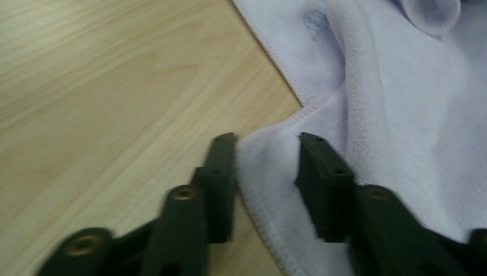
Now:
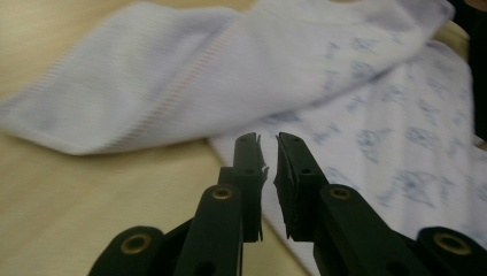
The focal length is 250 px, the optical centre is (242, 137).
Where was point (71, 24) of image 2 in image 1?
[56, 53]
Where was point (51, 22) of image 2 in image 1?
[29, 53]
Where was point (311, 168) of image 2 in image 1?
on the gripper
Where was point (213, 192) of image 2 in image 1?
on the gripper
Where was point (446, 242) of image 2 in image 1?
on the gripper
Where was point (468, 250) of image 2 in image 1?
on the gripper
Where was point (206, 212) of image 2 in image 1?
on the gripper
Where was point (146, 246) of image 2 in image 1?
on the gripper
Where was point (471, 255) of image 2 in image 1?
on the gripper
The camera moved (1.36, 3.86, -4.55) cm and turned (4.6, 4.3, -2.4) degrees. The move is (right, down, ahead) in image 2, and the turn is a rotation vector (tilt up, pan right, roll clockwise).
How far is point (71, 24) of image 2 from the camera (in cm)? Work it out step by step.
Same point in image 1: (56, 53)
Lens distortion: small
Corrected for the turn = (56, 53) rotated by (-4.6, -4.3, 2.4) degrees = (34, 62)
Parallax in y = 62 - 24 = 38 px
Pixels from centre = 62 - 137 = -75 px
Depth = (focal length * move down - pixels from centre * move ahead) / parallax = (250 * 3.86 - (-75) * (-4.55)) / 38 = (965 - 341.25) / 38 = 623.75 / 38 = 16.4 cm
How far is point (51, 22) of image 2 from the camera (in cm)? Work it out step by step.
Same point in image 1: (29, 53)
Lens distortion: small
Corrected for the turn = (29, 53) rotated by (-4.6, -4.3, 2.4) degrees = (4, 60)
Parallax in x = 4 - 51 = -47 px
Pixels from centre = 4 - 242 = -238 px
Depth = (focal length * move right - pixels from centre * move ahead) / parallax = (250 * 1.36 - (-238) * (-4.55)) / (-47) = (340 - 1082.9) / (-47) = -742.9 / (-47) = 15.8 cm
